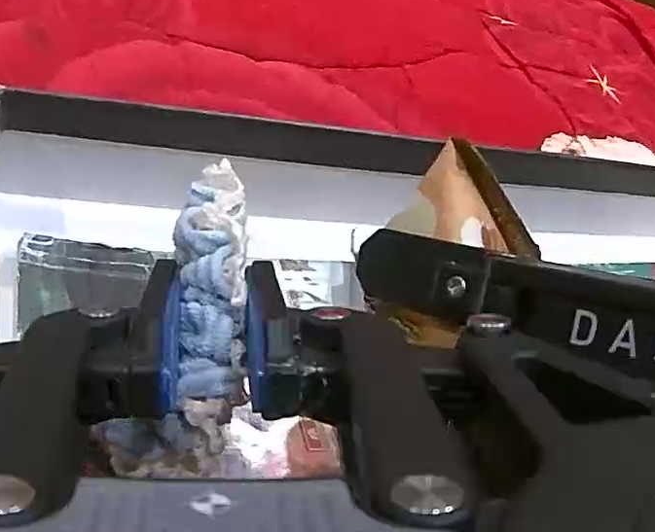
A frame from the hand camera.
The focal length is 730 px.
From the look of it, the spot at pixel (x=589, y=129) is 384 millimetres from the camera.
The distance from the camera to the spot at pixel (x=559, y=192) is 281 millimetres.
The distance between the lens and the spot at pixel (x=419, y=9) is 400 millimetres.
